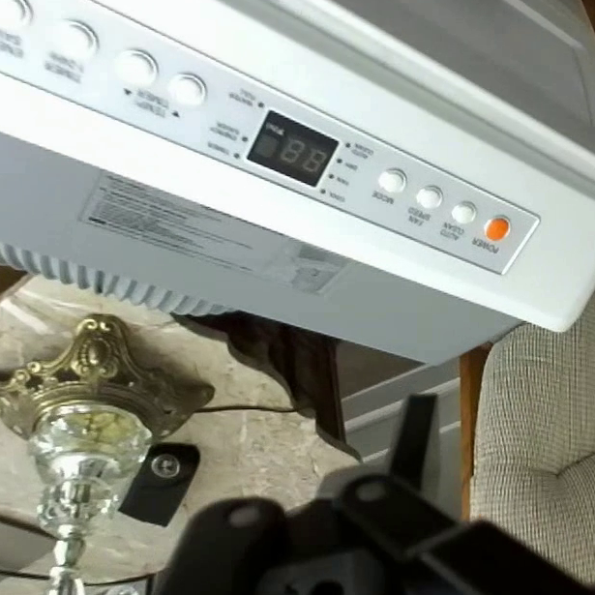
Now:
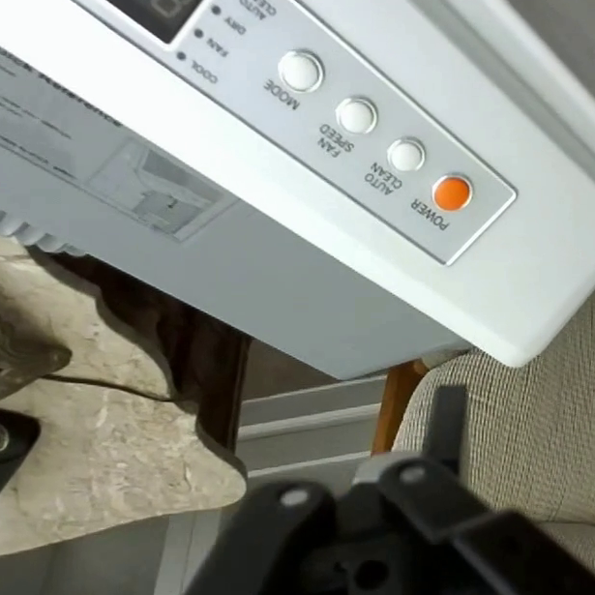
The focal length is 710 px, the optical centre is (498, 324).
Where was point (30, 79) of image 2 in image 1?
[231, 222]
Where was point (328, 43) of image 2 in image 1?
[406, 161]
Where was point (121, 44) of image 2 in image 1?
[289, 194]
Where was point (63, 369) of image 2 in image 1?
[210, 402]
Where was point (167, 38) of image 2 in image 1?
[314, 183]
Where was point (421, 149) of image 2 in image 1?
[472, 207]
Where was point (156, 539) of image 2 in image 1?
hidden
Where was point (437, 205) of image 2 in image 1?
[489, 238]
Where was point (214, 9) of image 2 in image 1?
[338, 160]
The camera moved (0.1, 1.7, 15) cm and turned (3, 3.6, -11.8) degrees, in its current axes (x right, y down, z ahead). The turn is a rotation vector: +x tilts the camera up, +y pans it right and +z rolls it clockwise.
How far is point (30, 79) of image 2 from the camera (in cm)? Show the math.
In image 1: (231, 222)
Lens distortion: small
Corrected for the turn = (231, 222) rotated by (-3, -3.6, 11.8) degrees = (205, 200)
Disparity in x = 205 − 30 = 175 px
Pixels from centre = 205 − 498 = -293 px
Depth = (focal length × move right − pixels from centre × move ahead) ÷ disparity = (710 × 0.1 − (-293) × 15) ÷ 175 = (71 − (-4395)) ÷ 175 = 4466 ÷ 175 = 25.5 cm
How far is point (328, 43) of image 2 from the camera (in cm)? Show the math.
In image 1: (406, 161)
Lens distortion: small
Corrected for the turn = (406, 161) rotated by (-3, -3.6, 11.8) degrees = (393, 178)
Disparity in y = 178 − 43 = 135 px
Pixels from centre = 178 − 324 = -146 px
Depth = (focal length × move down − pixels from centre × move ahead) ÷ disparity = (710 × 1.7 − (-146) × 15) ÷ 135 = (1207 − (-2190)) ÷ 135 = 3397 ÷ 135 = 25.2 cm
